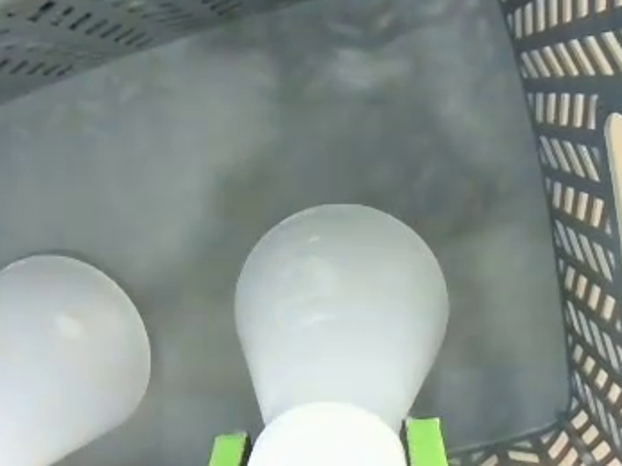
I'd like the distance from the camera to the surface at (60, 239). Answer in centimetres. Answer: 26.3 cm
What depth does the camera see the surface at (560, 61) at (centimetres)? Answer: 19.5 cm
Tell me the distance between the surface at (330, 0) and the surface at (153, 95). Answer in centimetres. Answer: 7.8 cm
Between the surface at (49, 296) and the surface at (97, 40), which is at greater depth? Answer: the surface at (49, 296)
Please report the distance between the lens and the surface at (153, 95). Answer in centimetres. Answer: 24.9 cm
Any idea how far the surface at (560, 61) is from the surface at (60, 239) (centimetres)? Answer: 20.7 cm
distance camera the surface at (479, 325)
Answer in centimetres. Answer: 26.4 cm
